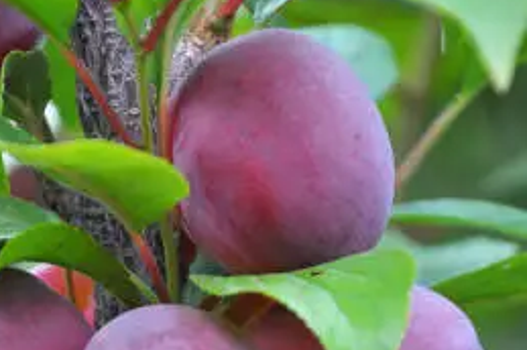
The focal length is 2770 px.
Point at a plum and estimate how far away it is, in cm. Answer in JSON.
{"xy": [281, 155], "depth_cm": 57.7}
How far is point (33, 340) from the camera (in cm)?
58.3
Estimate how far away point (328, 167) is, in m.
0.58
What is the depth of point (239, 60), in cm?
58.1
